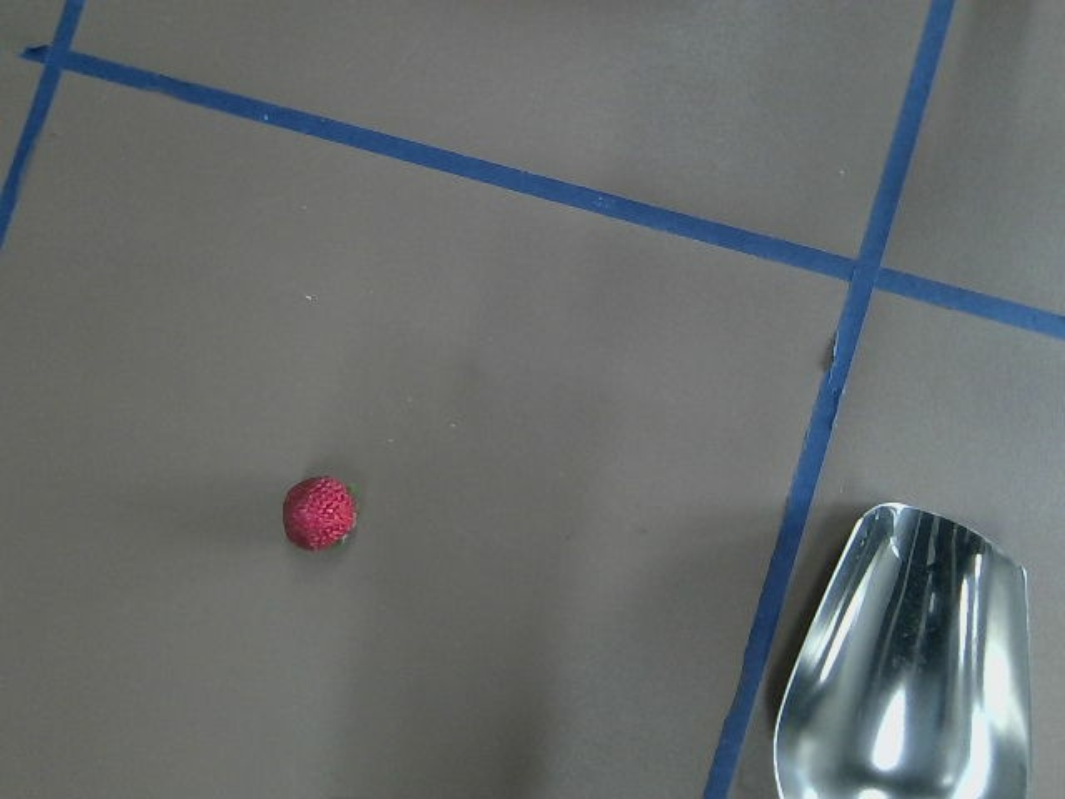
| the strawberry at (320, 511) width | 3.1 cm |
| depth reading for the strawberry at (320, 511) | 32.9 cm |
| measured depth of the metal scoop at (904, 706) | 31.4 cm |
